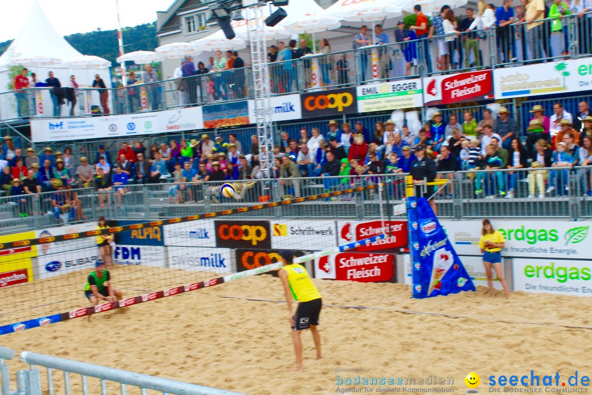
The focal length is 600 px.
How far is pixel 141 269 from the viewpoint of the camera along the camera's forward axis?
1507cm

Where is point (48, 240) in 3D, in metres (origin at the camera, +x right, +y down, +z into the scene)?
(-2.93, 0.50, 7.16)

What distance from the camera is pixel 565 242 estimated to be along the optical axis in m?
10.4

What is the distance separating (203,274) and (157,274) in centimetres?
139

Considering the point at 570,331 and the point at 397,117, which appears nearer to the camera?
the point at 570,331

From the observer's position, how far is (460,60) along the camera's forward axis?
14656 mm

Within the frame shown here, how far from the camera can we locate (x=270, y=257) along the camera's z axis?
14117 mm

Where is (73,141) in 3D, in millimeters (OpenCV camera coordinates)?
(-8212, -2050, 22266)

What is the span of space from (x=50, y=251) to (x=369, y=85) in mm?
9833

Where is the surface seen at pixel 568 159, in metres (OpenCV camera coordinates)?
(5.11, -0.70, 11.32)

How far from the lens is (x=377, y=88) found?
15.9m

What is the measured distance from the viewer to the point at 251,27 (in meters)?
16.2

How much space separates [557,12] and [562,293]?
6662mm

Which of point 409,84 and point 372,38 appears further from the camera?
point 372,38

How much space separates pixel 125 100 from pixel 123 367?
14.3 metres

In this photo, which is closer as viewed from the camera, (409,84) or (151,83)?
(409,84)

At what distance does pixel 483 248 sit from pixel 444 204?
52.3 inches

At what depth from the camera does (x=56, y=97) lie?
818 inches

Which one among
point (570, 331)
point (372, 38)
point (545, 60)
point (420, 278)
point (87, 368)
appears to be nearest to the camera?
point (87, 368)

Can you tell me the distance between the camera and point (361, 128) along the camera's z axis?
15805 mm

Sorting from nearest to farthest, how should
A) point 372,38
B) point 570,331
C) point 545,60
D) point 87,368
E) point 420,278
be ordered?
1. point 87,368
2. point 570,331
3. point 420,278
4. point 545,60
5. point 372,38

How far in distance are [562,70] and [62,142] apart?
56.3 feet

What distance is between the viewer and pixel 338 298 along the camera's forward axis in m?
11.6
